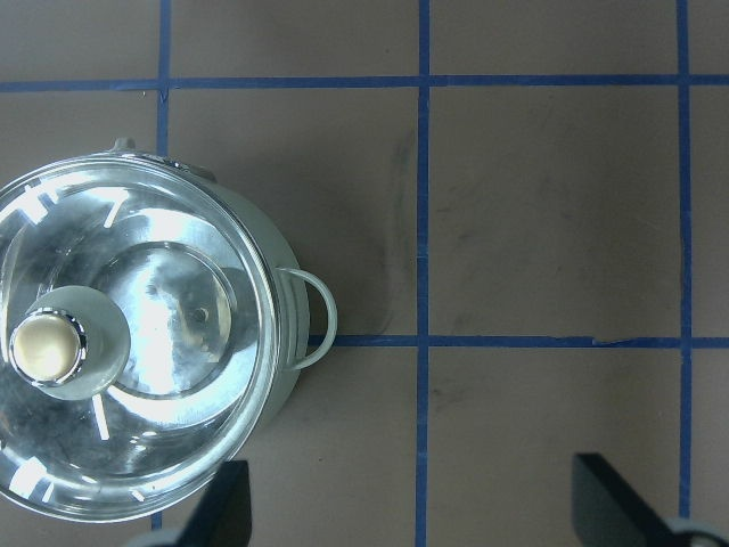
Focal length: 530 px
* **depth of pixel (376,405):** 480 millimetres.
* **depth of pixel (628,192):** 474 millimetres.
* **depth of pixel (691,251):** 472 millimetres.
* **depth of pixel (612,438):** 473 millimetres.
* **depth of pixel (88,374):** 304 millimetres.
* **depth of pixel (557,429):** 474 millimetres.
